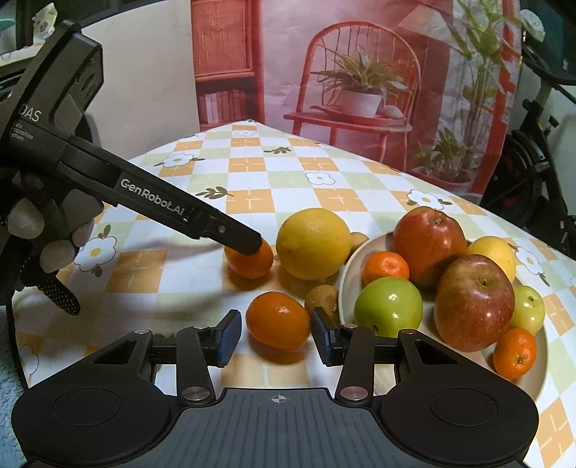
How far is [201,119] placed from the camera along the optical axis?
2.479 ft

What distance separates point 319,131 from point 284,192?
1.969ft

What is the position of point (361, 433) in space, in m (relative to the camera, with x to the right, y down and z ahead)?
(0.017, 0.037, 0.044)

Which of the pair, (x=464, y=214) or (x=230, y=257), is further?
(x=464, y=214)

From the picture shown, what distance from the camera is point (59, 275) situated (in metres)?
0.213

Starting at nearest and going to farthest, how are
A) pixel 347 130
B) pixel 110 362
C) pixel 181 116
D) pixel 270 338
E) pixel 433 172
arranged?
pixel 110 362 → pixel 270 338 → pixel 347 130 → pixel 433 172 → pixel 181 116

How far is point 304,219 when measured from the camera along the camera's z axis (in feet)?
0.631

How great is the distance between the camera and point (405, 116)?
764 mm

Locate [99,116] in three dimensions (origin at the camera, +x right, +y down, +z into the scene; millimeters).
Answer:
(-825, -631, 934)

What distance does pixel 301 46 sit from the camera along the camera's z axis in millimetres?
618

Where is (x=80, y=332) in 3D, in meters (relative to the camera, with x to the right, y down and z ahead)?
(-0.158, 0.066, 0.168)

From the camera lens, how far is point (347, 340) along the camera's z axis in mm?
97

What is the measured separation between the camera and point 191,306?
19.6 centimetres

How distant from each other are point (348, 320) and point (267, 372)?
6.1cm

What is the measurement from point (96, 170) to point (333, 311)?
0.514 ft

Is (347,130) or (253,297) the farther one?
(347,130)

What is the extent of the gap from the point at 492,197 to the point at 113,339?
4.739 ft

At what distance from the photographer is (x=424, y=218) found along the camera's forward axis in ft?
0.603

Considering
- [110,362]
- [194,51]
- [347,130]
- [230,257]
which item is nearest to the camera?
[110,362]

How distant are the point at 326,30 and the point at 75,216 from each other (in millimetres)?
820

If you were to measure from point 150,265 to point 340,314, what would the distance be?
17.1 centimetres

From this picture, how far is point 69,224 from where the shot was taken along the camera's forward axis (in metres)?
0.127

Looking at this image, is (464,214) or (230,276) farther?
(464,214)
